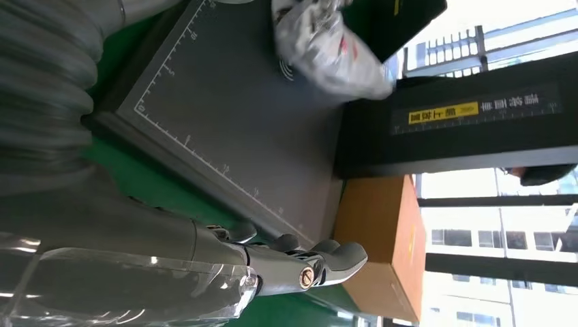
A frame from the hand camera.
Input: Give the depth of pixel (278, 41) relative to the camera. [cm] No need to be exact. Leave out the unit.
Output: 34
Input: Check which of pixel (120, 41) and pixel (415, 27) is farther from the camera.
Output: pixel (415, 27)
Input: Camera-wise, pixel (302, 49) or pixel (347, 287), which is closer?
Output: pixel (302, 49)
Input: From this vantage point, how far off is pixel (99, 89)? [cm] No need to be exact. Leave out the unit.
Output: 21
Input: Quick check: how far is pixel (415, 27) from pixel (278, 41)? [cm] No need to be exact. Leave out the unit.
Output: 34
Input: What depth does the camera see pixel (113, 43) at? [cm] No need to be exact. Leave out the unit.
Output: 22
